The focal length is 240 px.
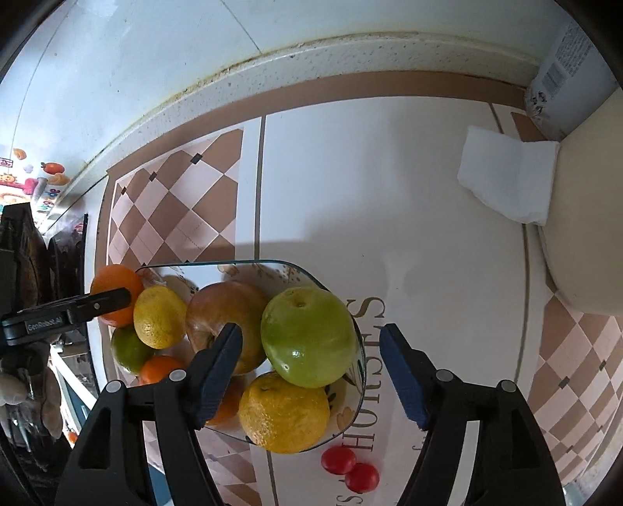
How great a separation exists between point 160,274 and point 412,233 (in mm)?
226

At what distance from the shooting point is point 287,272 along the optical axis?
6.33 inches

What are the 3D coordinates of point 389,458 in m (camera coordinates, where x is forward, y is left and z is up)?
(0.155, -0.072, -0.175)

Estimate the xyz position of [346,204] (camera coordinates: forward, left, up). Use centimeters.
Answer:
(17.8, -2.8, 4.6)

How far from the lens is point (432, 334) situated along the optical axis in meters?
0.155

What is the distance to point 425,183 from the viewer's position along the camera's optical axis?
0.526 feet

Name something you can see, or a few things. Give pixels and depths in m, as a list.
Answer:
- russet apple [226, 311]: 0.132 m
- printed mat [389, 218]: 0.168 m
- glossy green apple [310, 337]: 0.115 m
- lemon [160, 317]: 0.165 m
- pebbly yellow citrus [284, 413]: 0.121 m

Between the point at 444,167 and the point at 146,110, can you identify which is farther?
the point at 146,110

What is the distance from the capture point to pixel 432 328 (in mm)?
155

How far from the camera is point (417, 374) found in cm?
7.3

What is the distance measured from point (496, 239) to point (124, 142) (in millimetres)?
452

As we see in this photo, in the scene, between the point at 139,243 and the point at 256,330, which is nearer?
the point at 256,330

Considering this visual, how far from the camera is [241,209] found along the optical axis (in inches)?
8.07

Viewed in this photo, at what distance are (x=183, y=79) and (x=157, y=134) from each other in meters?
0.104

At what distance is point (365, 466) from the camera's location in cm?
15.8

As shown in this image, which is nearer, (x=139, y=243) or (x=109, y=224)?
(x=139, y=243)

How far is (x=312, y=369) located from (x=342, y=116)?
197 millimetres

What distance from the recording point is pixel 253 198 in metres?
0.202
